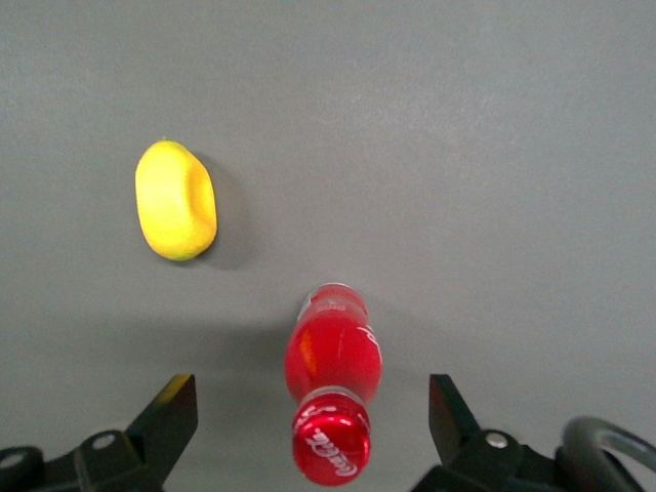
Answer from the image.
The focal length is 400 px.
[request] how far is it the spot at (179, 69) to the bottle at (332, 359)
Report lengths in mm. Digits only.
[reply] 250
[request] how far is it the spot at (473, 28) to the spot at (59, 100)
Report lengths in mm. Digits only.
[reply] 318
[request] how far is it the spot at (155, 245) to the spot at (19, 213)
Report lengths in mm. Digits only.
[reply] 133
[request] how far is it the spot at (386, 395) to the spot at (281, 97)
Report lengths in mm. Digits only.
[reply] 247
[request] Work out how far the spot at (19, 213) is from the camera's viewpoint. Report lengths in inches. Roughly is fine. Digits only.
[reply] 12
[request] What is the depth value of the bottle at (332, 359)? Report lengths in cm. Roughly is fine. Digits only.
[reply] 17
